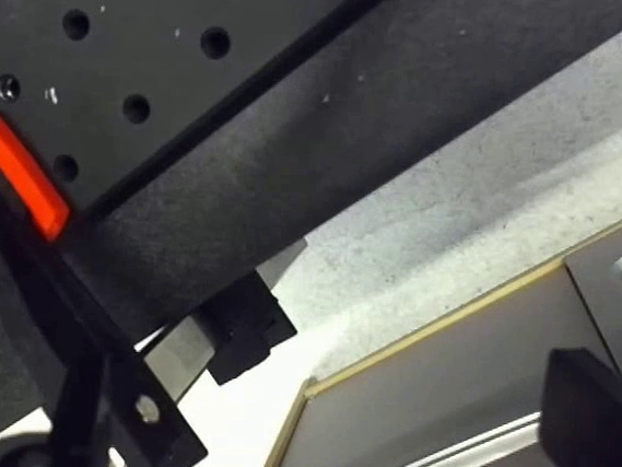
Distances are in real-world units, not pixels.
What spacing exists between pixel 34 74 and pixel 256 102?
60 mm

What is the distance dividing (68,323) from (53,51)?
0.072 meters

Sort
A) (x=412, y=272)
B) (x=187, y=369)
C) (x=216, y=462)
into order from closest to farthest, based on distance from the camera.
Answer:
(x=187, y=369) < (x=412, y=272) < (x=216, y=462)

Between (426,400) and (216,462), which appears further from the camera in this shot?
(216,462)

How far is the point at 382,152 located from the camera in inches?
8.07

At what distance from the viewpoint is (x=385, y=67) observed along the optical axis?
0.652 feet

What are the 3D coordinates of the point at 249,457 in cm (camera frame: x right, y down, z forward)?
(-8.1, 29.8, 104.6)

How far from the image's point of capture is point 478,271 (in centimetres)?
91.7

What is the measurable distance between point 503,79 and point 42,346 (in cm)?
13.0

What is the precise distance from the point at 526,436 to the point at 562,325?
0.573 ft

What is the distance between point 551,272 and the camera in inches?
32.10

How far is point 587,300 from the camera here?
0.669 m

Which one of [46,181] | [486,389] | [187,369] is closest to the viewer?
[46,181]

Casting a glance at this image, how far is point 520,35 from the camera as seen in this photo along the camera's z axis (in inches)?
7.60

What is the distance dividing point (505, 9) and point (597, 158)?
0.711 metres

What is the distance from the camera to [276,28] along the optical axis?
7.59 inches

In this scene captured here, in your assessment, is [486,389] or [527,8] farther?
[486,389]

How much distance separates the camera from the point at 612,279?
68.1cm

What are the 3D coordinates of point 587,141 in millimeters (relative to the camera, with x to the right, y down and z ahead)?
(271, -90, 859)

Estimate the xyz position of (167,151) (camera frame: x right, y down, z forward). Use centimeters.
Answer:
(-3.8, -2.2, 21.3)

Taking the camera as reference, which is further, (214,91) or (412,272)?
(412,272)

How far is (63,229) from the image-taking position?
223 mm

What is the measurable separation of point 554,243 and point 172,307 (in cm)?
72.7
